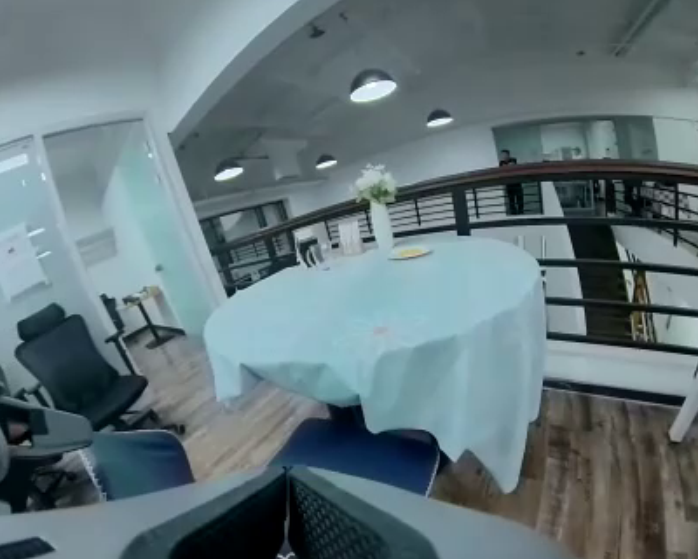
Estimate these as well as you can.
(1) Let me know how far beyond the surface at (x=241, y=455) the surface at (x=173, y=248) sits along the viewing direction. No need to be exact. Tell me briefly.
Solution: Approximately 1.2 m.
(2) Let me know how far beyond the surface at (x=390, y=292) the surface at (x=400, y=149) sits along the viewing direction. No need to be exact. Tell me briefly.
Solution: Approximately 5.5 m.
(3) Let me know how far beyond the surface at (x=367, y=207) the surface at (x=260, y=234) sits along the viewing direction. No need to be exact. Tell me briefly.
Solution: Approximately 0.5 m.
(4) The surface at (x=212, y=390) — depth? No need to be exact. Tell me briefly.
Solution: Approximately 1.7 m.
(5) How far does the surface at (x=260, y=234) sit from the surface at (x=241, y=455)? No need to be exact. Tell me briefly.
Solution: ~1.5 m
(6) If I drew a straight line from the surface at (x=212, y=390) to the surface at (x=173, y=248), how long would it be? No need to be exact. Answer in a sentence.
Solution: My estimate is 1.5 m.
